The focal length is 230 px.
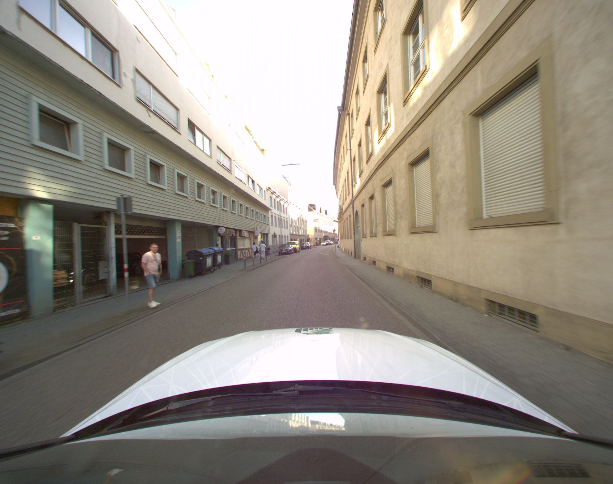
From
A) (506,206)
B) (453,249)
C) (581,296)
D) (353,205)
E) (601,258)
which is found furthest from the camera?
(353,205)

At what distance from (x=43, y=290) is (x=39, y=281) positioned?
263 millimetres

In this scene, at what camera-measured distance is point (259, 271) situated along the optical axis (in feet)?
43.3

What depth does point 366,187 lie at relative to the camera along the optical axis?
44.8 ft

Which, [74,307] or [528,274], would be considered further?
[74,307]

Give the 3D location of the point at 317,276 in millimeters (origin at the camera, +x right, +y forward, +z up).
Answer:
(288, 9995, -1562)

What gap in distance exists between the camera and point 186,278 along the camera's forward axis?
38.4 ft

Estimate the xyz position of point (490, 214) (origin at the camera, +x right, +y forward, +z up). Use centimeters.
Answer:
(340, 435, 48)

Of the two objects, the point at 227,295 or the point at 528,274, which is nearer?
the point at 528,274

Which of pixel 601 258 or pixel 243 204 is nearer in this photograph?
pixel 601 258

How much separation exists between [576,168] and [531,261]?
4.32 ft

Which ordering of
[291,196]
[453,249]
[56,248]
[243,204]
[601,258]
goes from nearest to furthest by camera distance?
[601,258] → [453,249] → [56,248] → [243,204] → [291,196]

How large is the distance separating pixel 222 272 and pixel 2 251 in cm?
831

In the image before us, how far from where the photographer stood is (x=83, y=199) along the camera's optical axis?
6889 millimetres

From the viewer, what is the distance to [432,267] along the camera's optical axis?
6205 mm

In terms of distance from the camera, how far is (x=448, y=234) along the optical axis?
5423 millimetres

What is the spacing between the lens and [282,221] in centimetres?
4328

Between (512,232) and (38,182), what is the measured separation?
10.4m

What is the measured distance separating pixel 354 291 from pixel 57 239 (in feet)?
28.6

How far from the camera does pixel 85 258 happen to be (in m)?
7.34

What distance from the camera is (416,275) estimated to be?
726 centimetres

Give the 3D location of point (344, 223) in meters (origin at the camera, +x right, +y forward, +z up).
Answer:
(4.20, 28.83, 2.08)

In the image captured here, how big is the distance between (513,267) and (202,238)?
17002mm
